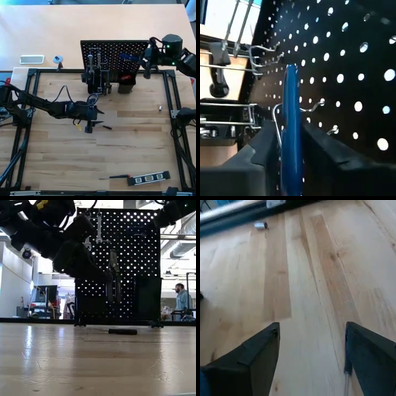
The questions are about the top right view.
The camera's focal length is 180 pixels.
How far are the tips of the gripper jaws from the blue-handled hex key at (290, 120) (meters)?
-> 0.016 meters.
